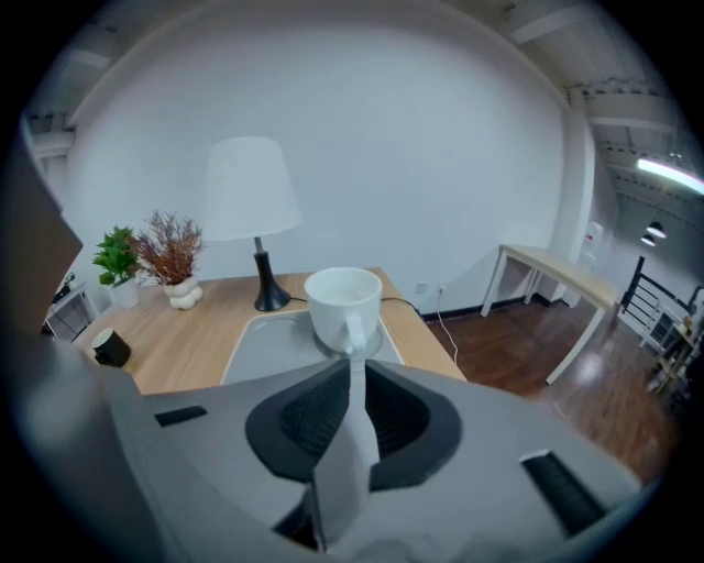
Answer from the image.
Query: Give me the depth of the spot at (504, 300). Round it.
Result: About 129 centimetres
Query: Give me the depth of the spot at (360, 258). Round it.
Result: About 105 centimetres
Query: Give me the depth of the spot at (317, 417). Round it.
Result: About 7 centimetres
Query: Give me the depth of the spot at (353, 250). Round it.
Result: About 102 centimetres
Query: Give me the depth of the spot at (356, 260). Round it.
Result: About 105 centimetres
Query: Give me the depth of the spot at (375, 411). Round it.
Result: About 9 centimetres
